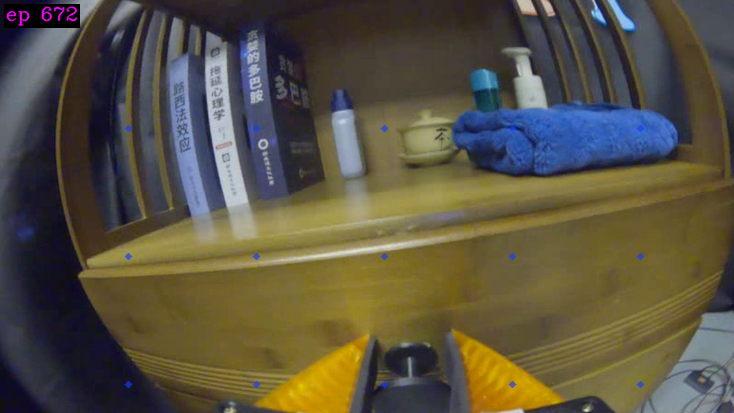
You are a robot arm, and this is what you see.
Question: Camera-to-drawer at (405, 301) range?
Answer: About 133 millimeters.

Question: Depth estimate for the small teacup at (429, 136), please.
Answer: About 363 millimeters.

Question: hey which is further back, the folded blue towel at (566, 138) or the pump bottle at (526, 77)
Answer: The pump bottle.

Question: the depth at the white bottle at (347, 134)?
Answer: About 391 millimeters.

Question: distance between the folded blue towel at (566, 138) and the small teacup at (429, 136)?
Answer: About 214 millimeters.

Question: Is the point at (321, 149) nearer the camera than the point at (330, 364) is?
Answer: No.

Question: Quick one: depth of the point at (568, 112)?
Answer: About 171 millimeters.

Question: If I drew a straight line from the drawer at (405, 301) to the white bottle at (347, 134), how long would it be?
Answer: About 307 millimeters.

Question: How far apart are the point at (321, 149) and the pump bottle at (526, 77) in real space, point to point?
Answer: About 340 millimeters.

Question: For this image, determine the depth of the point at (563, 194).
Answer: About 126 millimeters.

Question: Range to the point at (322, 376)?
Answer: About 102 millimeters.

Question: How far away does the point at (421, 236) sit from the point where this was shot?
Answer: About 131 millimeters.

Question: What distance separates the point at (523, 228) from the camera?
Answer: About 120 millimeters.

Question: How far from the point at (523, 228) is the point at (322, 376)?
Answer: About 113 millimeters.

